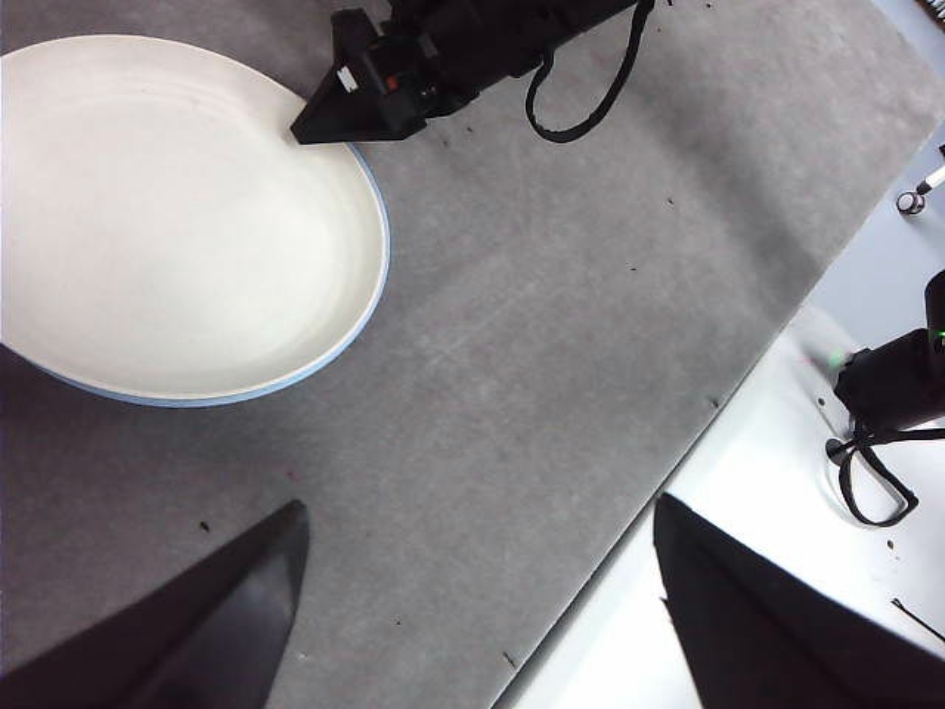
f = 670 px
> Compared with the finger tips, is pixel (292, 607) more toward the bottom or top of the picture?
Pixel (292, 607) is closer to the bottom edge than the finger tips.
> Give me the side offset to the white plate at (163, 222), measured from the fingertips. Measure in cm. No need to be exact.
That's 16 cm left.
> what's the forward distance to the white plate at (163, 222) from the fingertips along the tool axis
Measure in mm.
Roughly 231 mm ahead of the tips.
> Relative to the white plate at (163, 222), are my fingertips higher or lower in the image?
In the image, the fingertips appear lower than the white plate at (163, 222).
